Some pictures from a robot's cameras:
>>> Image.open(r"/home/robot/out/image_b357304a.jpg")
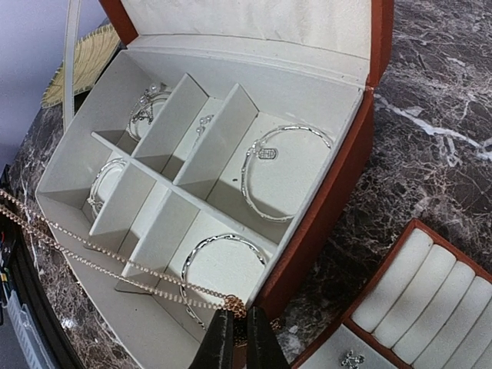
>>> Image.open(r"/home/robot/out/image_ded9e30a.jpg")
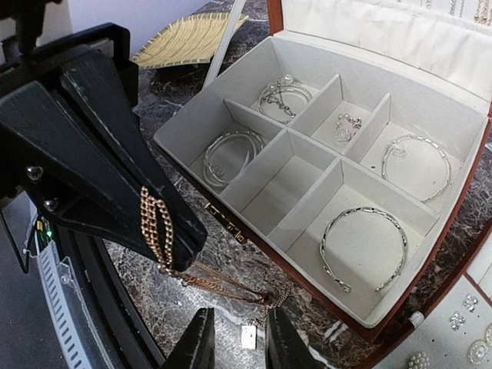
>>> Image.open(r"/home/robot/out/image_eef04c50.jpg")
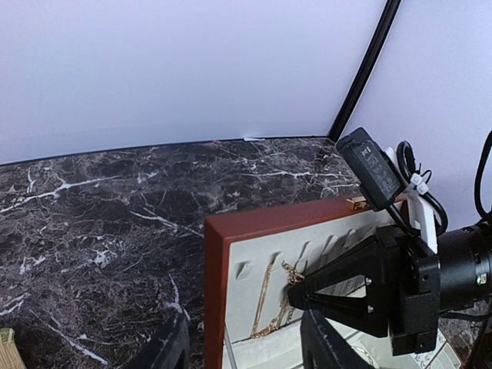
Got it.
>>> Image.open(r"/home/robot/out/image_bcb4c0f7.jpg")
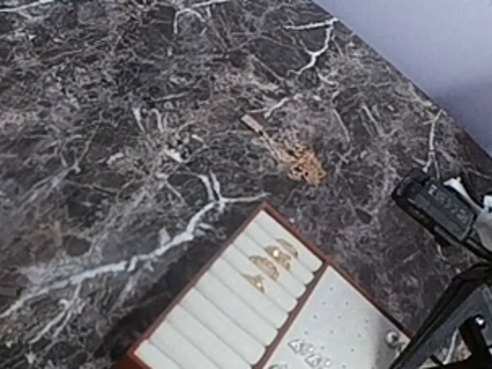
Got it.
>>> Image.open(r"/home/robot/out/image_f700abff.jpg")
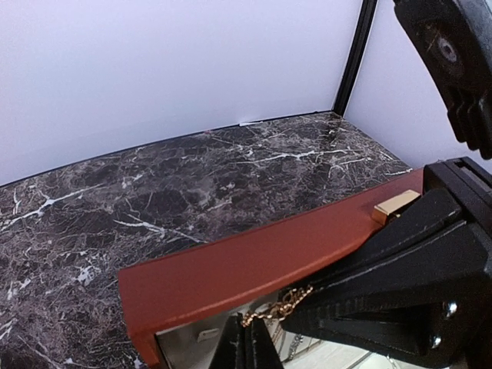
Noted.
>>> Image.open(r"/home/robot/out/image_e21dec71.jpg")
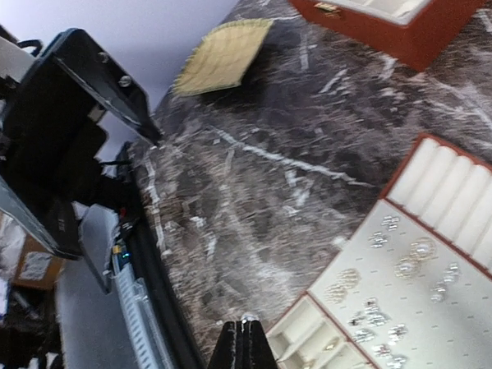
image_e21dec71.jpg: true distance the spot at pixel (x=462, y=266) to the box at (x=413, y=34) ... 18.6 cm
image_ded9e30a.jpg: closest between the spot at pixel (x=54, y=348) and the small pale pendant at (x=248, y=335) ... the small pale pendant at (x=248, y=335)
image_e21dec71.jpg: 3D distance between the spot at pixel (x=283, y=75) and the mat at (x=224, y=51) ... 18.6 cm
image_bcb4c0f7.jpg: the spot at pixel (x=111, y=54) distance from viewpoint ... 45.0 cm
